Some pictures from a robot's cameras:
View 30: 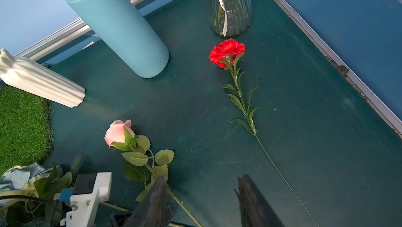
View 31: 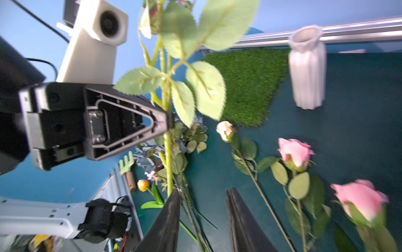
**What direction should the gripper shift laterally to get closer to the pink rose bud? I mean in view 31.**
right

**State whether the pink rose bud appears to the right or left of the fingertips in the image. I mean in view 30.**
left

